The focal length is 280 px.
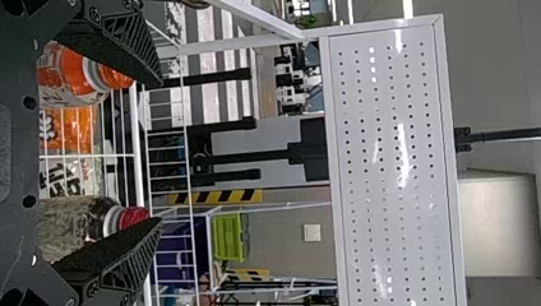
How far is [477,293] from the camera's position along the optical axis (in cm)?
246.8

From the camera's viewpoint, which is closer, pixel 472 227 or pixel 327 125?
pixel 327 125

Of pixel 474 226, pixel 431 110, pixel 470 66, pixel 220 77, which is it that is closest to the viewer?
pixel 431 110

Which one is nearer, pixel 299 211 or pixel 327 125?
pixel 327 125

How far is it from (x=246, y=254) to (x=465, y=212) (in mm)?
1553

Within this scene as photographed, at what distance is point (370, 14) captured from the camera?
527.6 cm

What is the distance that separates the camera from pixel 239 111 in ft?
12.953

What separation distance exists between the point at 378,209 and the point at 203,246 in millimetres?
1686

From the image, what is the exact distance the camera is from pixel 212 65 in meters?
3.538

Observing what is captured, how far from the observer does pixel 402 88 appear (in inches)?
16.75

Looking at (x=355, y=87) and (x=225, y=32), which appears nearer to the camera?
(x=355, y=87)

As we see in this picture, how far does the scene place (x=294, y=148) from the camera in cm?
136.3

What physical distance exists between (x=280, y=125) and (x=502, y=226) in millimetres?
1703

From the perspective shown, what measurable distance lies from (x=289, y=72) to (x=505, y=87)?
23.506ft

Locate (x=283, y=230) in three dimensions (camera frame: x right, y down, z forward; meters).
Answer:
(0.101, 0.597, 2.108)

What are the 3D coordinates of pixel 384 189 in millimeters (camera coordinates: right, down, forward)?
(181, 59, 436)

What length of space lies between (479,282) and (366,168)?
2.892 meters

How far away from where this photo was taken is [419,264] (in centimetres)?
42.8

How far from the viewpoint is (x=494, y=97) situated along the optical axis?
6.984ft

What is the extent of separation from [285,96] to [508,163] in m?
6.190

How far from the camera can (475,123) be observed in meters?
2.270

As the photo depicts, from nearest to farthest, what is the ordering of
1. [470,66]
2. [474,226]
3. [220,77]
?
[220,77], [474,226], [470,66]

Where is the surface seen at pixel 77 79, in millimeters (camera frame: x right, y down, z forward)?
(-183, -68, 259)
